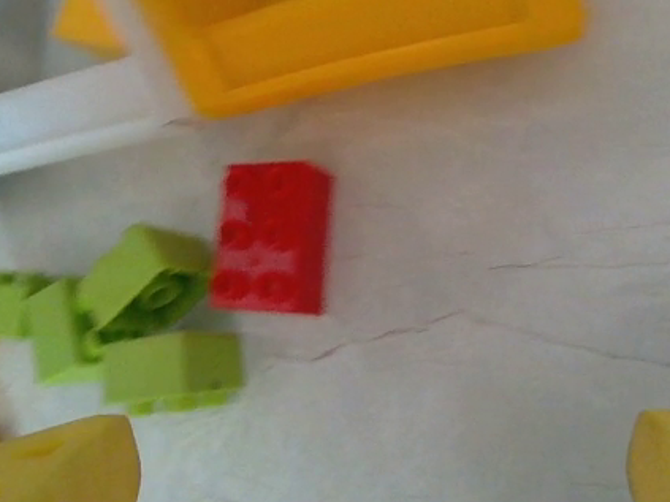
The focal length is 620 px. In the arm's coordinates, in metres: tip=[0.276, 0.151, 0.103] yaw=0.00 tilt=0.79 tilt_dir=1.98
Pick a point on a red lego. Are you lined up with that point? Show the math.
Red lego: at (274, 238)
Where the gripper would land if lowered straight down: (504, 409)
Offset right in the picture ~ -0.063 m
Offset up in the picture ~ 0.051 m
Picture right, in the arm's axes = (cos(yaw), sin(yaw)) = (cos(0.00), sin(0.00)) = (1.000, 0.000)
Picture up, in the arm's axes = (-sin(yaw), cos(yaw)) = (0.000, 1.000)
Move = offset right * picture right + offset up * picture up = -0.063 * (1.000, 0.000) + 0.051 * (0.000, 1.000) = (-0.063, 0.051) m
New position = tip + move = (0.276, 0.151) + (-0.063, 0.051) = (0.213, 0.202) m
Length of the move = sqrt((-0.063)**2 + 0.051**2) = 0.081 m
Lined up (within 0.02 m)? 0.081 >= 0.02, so no
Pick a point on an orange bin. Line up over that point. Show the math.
Orange bin: at (395, 29)
Where the gripper would land if lowered straight down: (504, 409)
Offset right in the picture ~ -0.015 m
Offset up in the picture ~ 0.101 m
Picture right, in the arm's axes = (cos(yaw), sin(yaw)) = (cos(0.00), sin(0.00)) = (1.000, 0.000)
Picture up, in the arm's axes = (-sin(yaw), cos(yaw)) = (0.000, 1.000)
Move = offset right * picture right + offset up * picture up = -0.015 * (1.000, 0.000) + 0.101 * (0.000, 1.000) = (-0.015, 0.101) m
New position = tip + move = (0.276, 0.151) + (-0.015, 0.101) = (0.261, 0.252) m
Length of the move = sqrt((-0.015)**2 + 0.101**2) = 0.102 m
Lined up to begin with (within 0.02 m)? 0.102 >= 0.02, so no
